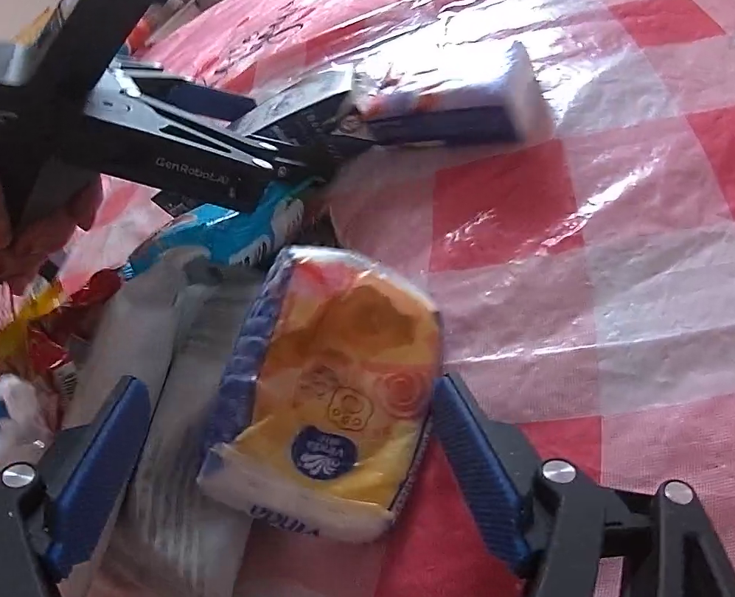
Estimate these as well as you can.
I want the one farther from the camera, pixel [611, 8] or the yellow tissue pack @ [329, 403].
pixel [611, 8]

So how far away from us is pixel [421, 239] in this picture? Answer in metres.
0.173 metres

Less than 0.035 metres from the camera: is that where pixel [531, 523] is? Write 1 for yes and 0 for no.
0

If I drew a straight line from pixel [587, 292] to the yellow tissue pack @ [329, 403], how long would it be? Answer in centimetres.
8.3 centimetres

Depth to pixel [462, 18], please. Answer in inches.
10.1 inches

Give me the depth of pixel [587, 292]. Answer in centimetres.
12.9 centimetres

